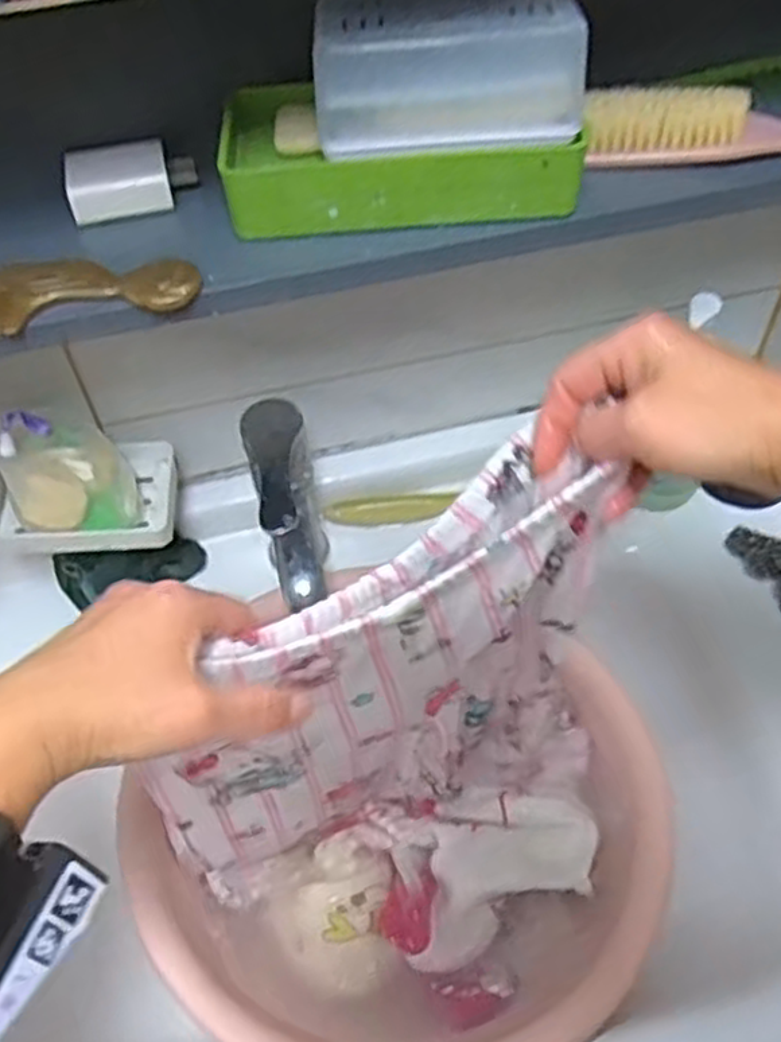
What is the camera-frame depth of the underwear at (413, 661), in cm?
51.5
